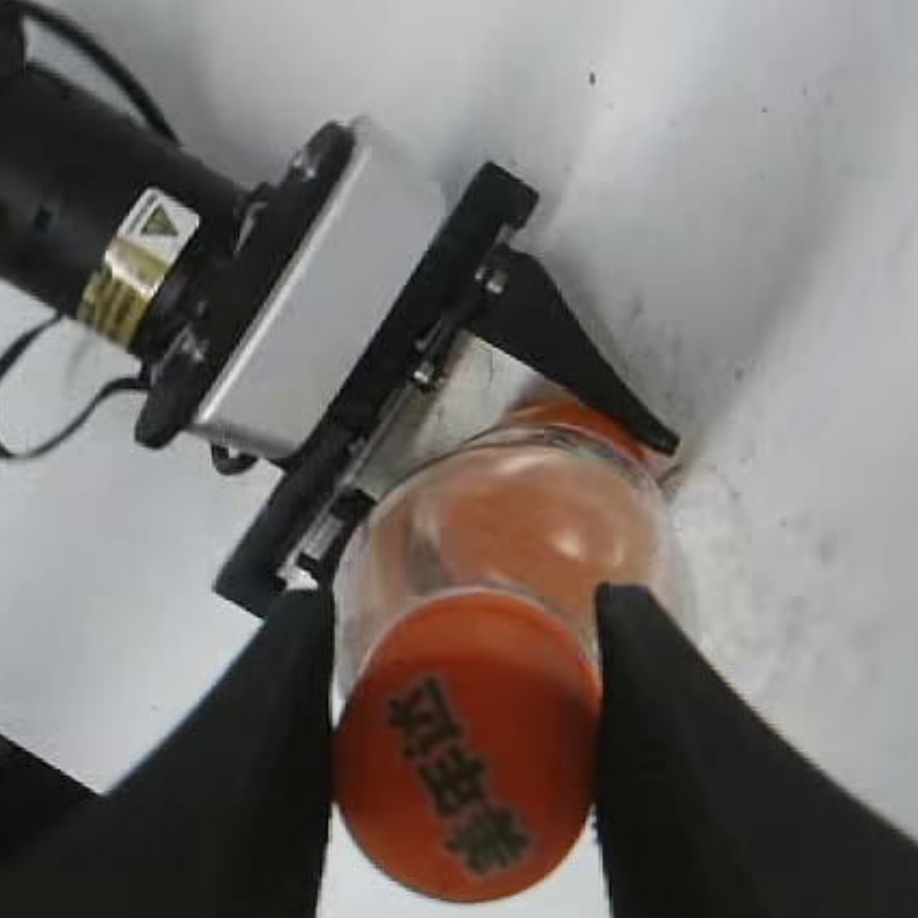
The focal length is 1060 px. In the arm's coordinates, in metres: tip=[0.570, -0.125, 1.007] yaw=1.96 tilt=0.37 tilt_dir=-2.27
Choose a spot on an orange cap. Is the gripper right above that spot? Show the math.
Orange cap: pixel (474, 770)
Going straight down, the gripper lands at: (470, 675)
Offset right in the image ≈ 0.003 m
Offset up in the image ≈ -0.002 m
Image right, in the arm's axes = (cos(yaw), sin(yaw)) = (cos(1.96), sin(1.96)) = (-0.379, 0.925)
Image up, in the arm's axes = (-sin(yaw), cos(yaw)) = (-0.925, -0.379)
Move = offset right × image right + offset up × image up = 0.003 × (-0.379, 0.925) + (-0.002) × (-0.925, -0.379) = (0.001, 0.004) m
Goal = tip + move = (0.570, -0.125) + (0.001, 0.004) = (0.571, -0.121) m
Length of the move = √(0.001² + 0.004²) = 0.004 m
Lined up (within 0.02 m)? 0.004 < 0.02, so yes
